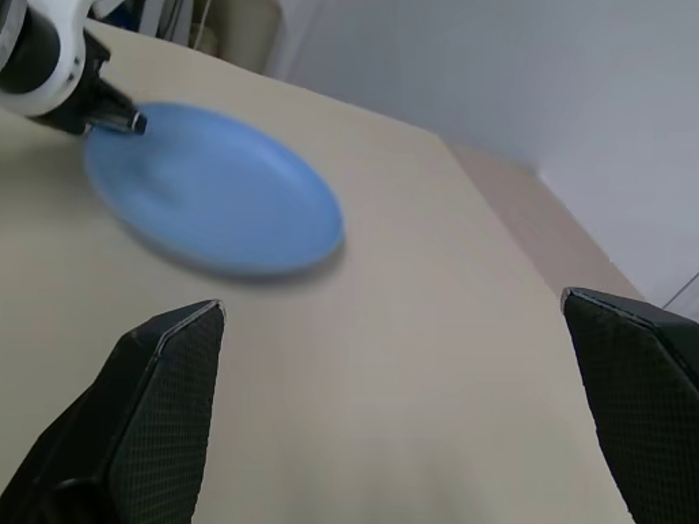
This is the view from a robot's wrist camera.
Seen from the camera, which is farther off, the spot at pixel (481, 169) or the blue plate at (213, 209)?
The spot at pixel (481, 169).
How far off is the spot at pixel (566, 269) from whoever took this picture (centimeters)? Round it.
Approximately 63cm.
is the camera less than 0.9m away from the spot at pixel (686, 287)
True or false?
True.
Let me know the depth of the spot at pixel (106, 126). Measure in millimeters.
Approximately 382mm.
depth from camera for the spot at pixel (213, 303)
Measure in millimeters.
Approximately 100mm.
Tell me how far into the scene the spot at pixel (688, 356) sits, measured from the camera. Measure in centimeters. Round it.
Approximately 7cm.
